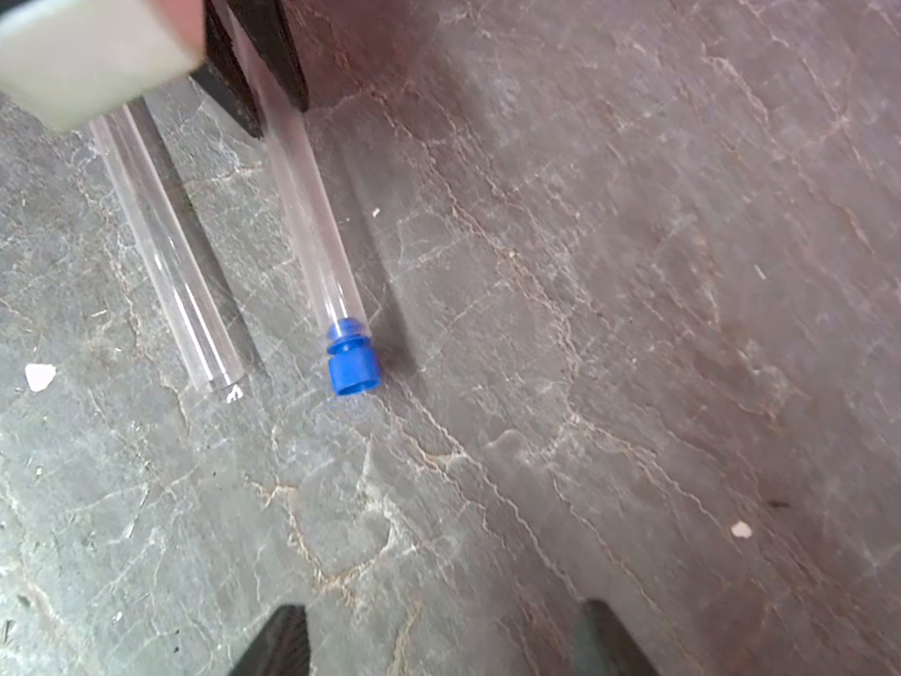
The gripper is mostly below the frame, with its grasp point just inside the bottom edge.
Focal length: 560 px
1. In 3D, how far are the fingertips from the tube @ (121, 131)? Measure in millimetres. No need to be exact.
Roughly 195 mm.
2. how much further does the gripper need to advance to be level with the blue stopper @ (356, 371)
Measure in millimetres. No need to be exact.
89 mm.
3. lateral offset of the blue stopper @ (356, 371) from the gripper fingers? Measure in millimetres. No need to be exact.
Maybe 26 mm to the left.
